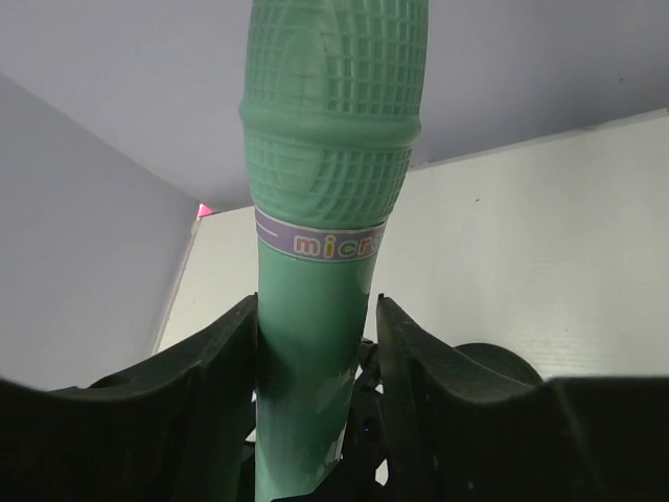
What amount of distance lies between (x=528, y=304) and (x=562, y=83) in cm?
22.4

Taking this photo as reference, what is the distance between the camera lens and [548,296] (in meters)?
0.34

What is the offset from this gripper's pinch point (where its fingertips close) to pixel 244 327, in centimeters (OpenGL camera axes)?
(-2.1, -0.2, 3.1)

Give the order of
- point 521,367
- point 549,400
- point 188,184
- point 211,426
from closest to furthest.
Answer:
point 549,400, point 211,426, point 521,367, point 188,184

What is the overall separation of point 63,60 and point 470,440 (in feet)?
1.94

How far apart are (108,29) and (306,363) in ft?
1.53

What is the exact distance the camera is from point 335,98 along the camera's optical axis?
0.08 meters

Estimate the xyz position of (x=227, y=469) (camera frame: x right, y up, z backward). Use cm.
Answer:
(-2.7, -5.3, -10.1)

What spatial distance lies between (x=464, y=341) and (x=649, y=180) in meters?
0.20

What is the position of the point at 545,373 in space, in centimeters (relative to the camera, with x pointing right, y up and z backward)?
(16.3, -9.3, -31.9)

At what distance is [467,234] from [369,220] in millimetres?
332

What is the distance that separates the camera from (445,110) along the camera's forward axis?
1.474 feet

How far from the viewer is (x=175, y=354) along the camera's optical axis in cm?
9.3

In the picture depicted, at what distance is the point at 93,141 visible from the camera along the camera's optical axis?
584mm

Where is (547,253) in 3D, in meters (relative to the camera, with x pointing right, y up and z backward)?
(0.184, 0.002, -0.357)

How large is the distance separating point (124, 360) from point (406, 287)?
0.43 meters

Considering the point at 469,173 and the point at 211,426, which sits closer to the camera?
the point at 211,426

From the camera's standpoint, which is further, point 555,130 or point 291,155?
point 555,130

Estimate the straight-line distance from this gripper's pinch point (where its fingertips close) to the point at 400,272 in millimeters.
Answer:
291

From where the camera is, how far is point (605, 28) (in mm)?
344

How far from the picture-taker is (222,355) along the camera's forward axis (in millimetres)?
96

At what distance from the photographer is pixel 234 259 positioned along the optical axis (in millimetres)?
593

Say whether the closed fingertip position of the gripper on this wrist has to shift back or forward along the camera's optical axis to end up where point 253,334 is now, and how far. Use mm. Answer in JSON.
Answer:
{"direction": "back", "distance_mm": 20}

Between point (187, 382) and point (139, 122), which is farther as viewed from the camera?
point (139, 122)

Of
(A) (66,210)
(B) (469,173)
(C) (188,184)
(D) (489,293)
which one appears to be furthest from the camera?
(C) (188,184)

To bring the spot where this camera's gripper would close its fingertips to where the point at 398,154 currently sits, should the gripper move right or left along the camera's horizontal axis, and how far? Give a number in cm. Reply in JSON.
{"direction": "right", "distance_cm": 2.0}

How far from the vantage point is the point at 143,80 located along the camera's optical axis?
1.576 feet
